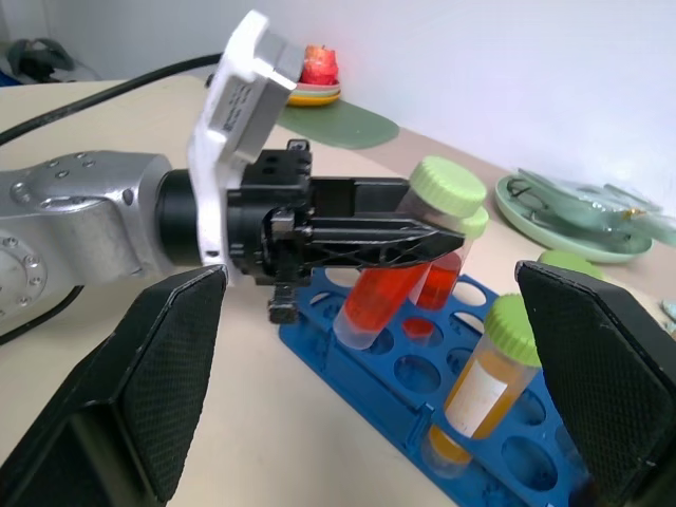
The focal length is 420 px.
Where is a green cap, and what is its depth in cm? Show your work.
Position in the image: (439, 182)
Edges: (415, 170), (481, 203)
Size in the image = sqrt((481 - 415)^2 + (203 - 170)^2) = 74 px
Physical size ≈ 3.4 cm
Distance = focal length * physical size / size in the image = 420 * 3.4 / 74 = 19.3 cm
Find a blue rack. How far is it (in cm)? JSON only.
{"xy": [397, 382], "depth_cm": 23.2}
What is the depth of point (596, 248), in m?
0.473
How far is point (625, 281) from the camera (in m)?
0.457
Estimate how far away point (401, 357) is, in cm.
24.8
